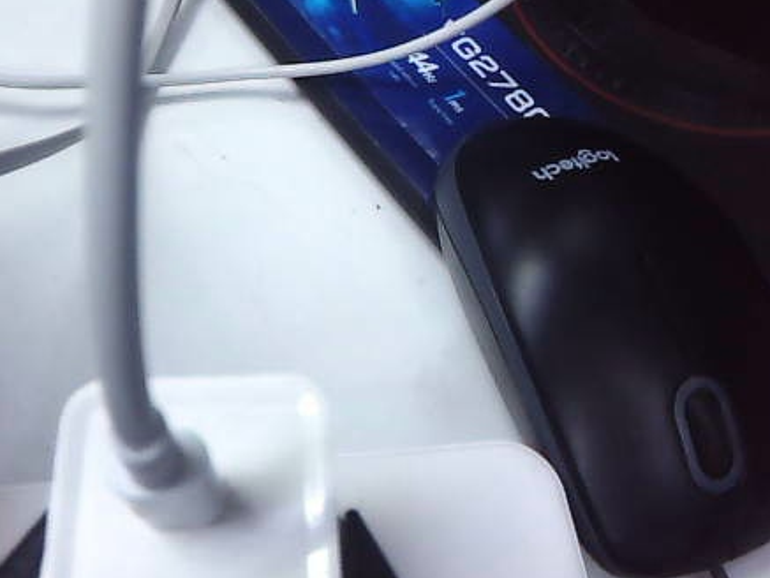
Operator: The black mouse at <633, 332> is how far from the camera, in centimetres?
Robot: 15 centimetres
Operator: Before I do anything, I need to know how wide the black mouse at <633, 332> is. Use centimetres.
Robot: 6 centimetres
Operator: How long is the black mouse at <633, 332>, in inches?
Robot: 4 inches
